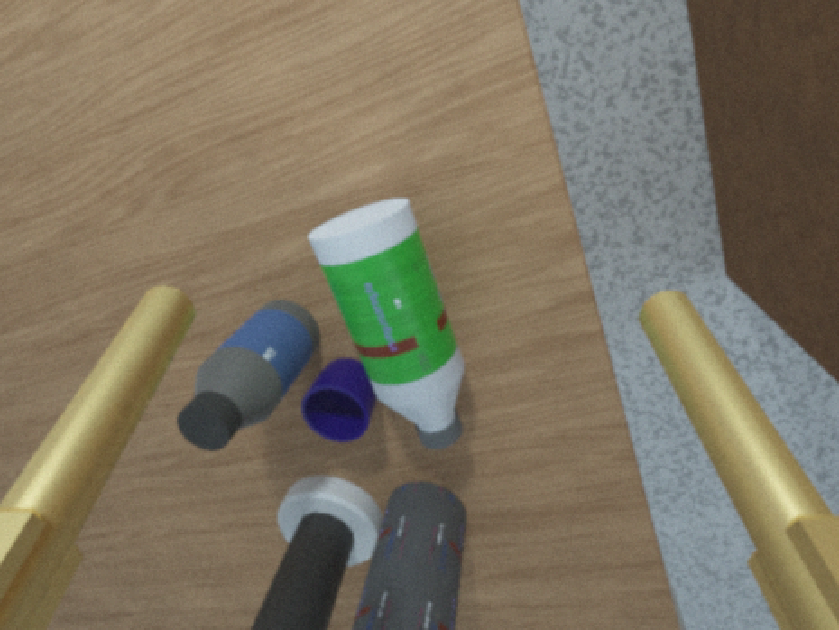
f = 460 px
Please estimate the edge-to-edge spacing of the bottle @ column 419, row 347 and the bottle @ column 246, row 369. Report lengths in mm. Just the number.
41
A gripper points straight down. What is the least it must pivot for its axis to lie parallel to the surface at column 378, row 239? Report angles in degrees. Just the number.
57
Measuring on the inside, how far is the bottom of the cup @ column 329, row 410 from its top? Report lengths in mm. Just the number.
30
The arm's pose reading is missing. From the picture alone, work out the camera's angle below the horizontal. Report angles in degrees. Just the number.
60
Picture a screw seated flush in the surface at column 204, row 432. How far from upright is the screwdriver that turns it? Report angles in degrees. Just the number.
0
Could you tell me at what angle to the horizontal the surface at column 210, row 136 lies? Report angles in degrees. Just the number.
0
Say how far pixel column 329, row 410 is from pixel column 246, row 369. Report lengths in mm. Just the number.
101
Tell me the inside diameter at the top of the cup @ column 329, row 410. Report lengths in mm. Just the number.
43
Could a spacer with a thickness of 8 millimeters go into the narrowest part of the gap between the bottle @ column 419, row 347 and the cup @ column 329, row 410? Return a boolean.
True
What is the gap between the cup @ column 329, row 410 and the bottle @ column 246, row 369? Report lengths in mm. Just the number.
12
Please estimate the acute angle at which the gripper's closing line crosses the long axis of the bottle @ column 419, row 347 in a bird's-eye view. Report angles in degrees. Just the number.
71
